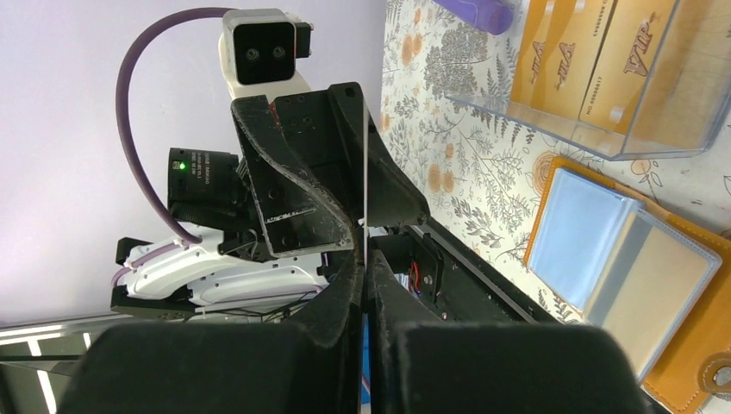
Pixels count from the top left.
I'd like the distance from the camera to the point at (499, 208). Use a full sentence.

Looking through the camera, the point at (499, 208) is about 37.8 centimetres away.

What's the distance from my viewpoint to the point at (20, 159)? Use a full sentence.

The point at (20, 159) is at a depth of 67.1 centimetres.

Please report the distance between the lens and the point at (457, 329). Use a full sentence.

The distance from the camera to the point at (457, 329) comes out to 3.4 centimetres.

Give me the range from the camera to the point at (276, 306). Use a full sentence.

The point at (276, 306) is at a depth of 85.5 centimetres.

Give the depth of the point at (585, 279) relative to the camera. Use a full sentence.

From the lens, the point at (585, 279) is about 27.0 centimetres away.

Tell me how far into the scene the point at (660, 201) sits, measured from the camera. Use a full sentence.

Looking through the camera, the point at (660, 201) is about 22.5 centimetres away.

